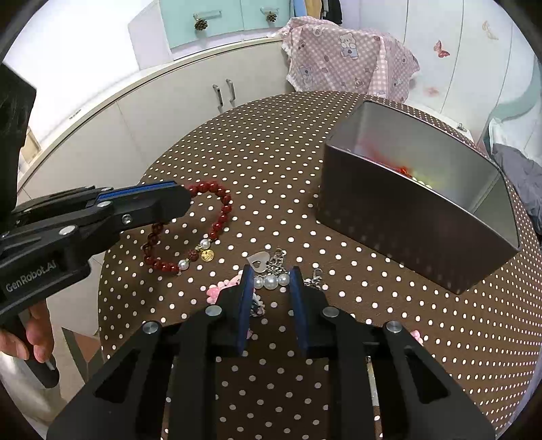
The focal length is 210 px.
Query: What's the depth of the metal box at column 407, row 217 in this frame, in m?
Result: Close to 0.097 meters.
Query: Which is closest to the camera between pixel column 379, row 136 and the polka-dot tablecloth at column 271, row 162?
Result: Pixel column 379, row 136 is the nearer one.
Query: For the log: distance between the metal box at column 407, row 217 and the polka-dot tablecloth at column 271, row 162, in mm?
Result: Estimated: 135 millimeters.
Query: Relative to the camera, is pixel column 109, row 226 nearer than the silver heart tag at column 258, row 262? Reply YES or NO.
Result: YES
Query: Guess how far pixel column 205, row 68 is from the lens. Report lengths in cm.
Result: 54.6 centimeters from the camera.
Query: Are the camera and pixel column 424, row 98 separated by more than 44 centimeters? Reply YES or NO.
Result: YES
